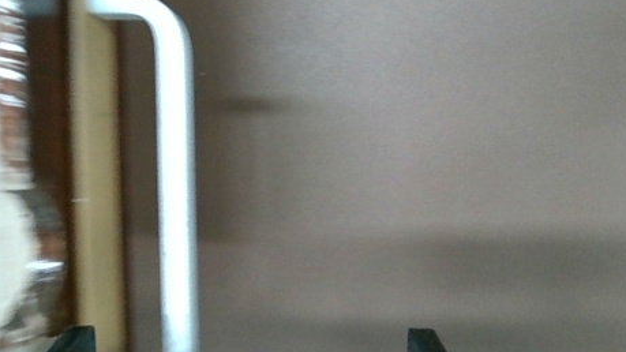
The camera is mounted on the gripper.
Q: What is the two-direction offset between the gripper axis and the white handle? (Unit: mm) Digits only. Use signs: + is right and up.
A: -47, 106
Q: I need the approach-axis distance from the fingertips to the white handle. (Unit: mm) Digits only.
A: 23
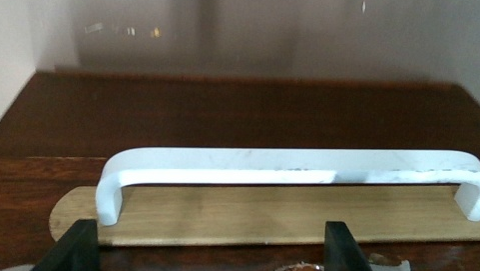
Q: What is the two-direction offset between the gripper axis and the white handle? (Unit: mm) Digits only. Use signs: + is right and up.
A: -26, 34
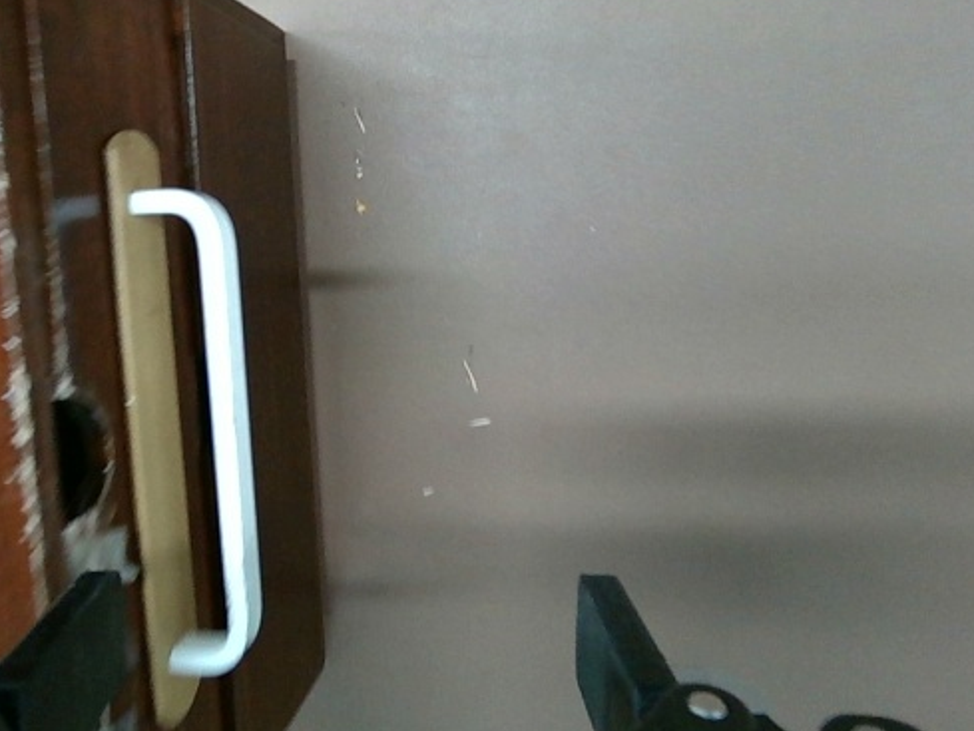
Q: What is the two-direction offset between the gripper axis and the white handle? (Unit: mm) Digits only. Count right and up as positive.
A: -55, -63
